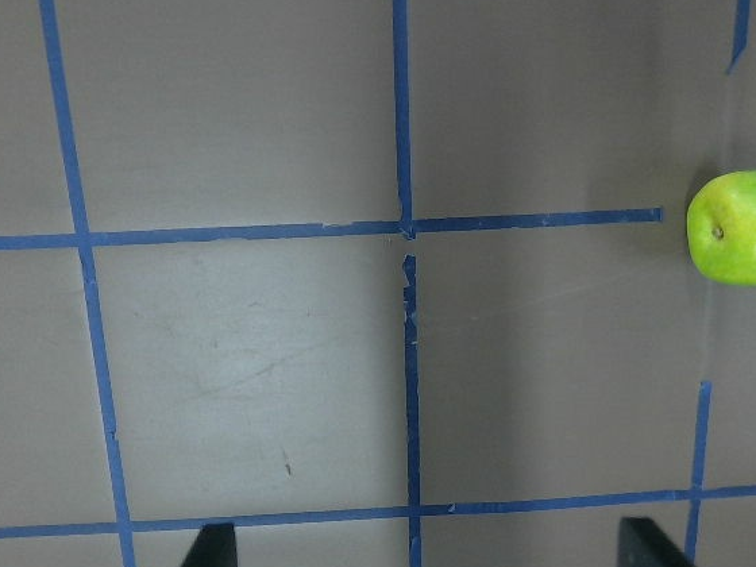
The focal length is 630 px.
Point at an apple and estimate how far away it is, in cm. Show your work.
Pixel: (744, 218)
Edge pixels: (745, 172), (745, 284)
Size in pixels = 284 - 172 = 112 px
True size ≈ 7.9 cm
Distance from the camera = focal length · true size / size in pixels = 630 · 7.9 / 112 = 44.4 cm
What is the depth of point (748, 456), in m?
0.544
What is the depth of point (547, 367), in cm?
51.4
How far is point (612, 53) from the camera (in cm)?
44.6
